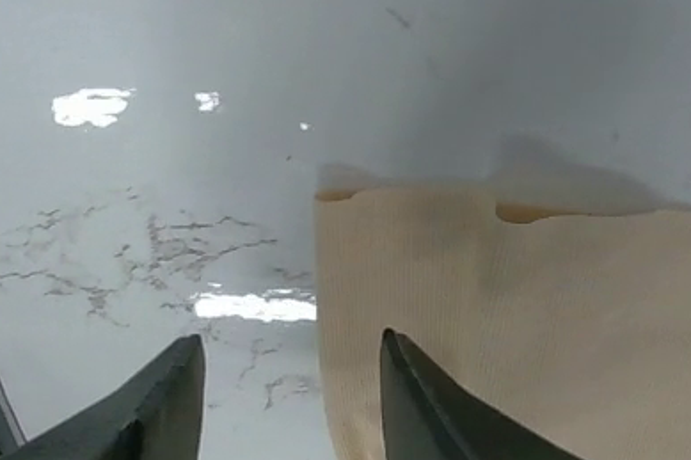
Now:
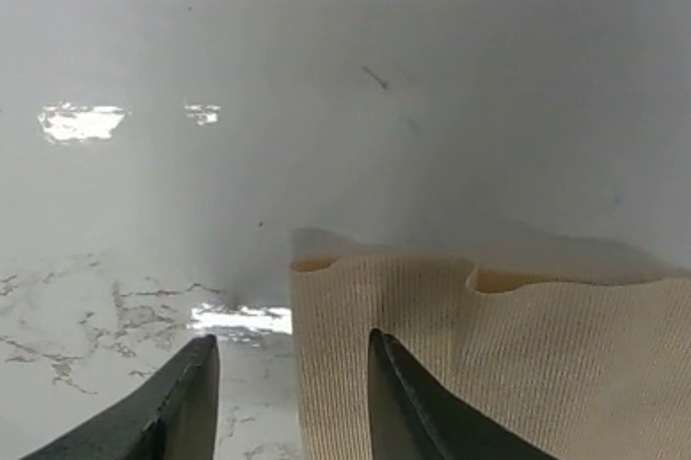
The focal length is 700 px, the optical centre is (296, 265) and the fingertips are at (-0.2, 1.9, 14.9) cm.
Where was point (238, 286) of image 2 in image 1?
[266, 219]
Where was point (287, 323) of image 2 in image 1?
[311, 254]
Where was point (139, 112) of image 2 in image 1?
[170, 61]
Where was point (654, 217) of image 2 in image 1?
[651, 151]
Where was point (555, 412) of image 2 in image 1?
[563, 341]
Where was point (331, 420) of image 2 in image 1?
[349, 351]
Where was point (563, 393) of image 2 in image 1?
[571, 322]
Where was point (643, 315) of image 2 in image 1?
[641, 245]
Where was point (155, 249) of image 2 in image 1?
[190, 183]
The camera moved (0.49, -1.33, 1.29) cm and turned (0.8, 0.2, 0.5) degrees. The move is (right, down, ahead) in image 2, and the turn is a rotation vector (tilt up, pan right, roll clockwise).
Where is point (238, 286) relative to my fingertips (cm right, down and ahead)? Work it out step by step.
Match in image 1: (266, 219)
Lens distortion: small
With the camera's turn undone = (266, 219) rotated by (-0.8, -0.2, -0.5) degrees = (263, 229)
Disparity in y = 229 − 286 = -57 px
Pixels from centre = 229 − 265 = -36 px
Depth = (focal length × move down − pixels from centre × move ahead) ÷ disparity = (700 × (-1.33) − (-36) × 1.29) ÷ (-57) = (-931 − (-46.44)) ÷ (-57) = -884.56 ÷ (-57) = 15.5 cm
Right of the camera = (x − centre x) × depth ÷ focal length = (238 − 296) × 15.5 ÷ 700 = -1.3 cm
Down from the camera = (y − centre y) × depth ÷ focal length = (286 − 265) × 15.5 ÷ 700 = 0.5 cm
Offset = (right, down, depth) − fingertips = (-1.3, 0.5, 15.5) − (-0.2, 1.9, 14.9) = (-1.1, -1.4, 0.6) cm
If I closed now, would that point be between the fingertips? maybe
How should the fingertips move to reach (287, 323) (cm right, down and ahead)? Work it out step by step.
Match in image 1: (311, 254)
Lens distortion: small
With the camera's turn undone = (311, 254) rotated by (-0.8, -0.2, -0.5) degrees = (308, 264)
Disparity in y = 264 − 323 = -59 px
Pixels from centre = 264 − 265 = -1 px
Depth = (focal length × move down − pixels from centre × move ahead) ÷ disparity = (700 × (-1.33) − (-1) × 1.29) ÷ (-59) = (-931 − (-1.29)) ÷ (-59) = -929.71 ÷ (-59) = 15.8 cm
Right of the camera = (x − centre x) × depth ÷ focal length = (287 − 296) × 15.8 ÷ 700 = -0.2 cm
Down from the camera = (y − centre y) × depth ÷ focal length = (323 − 265) × 15.8 ÷ 700 = 1.3 cm
Offset = (right, down, depth) − fingertips = (-0.2, 1.3, 15.8) − (-0.2, 1.9, 14.9) = (0.0, -0.6, 0.9) cm
If I closed now, would that point be between the fingertips? maybe
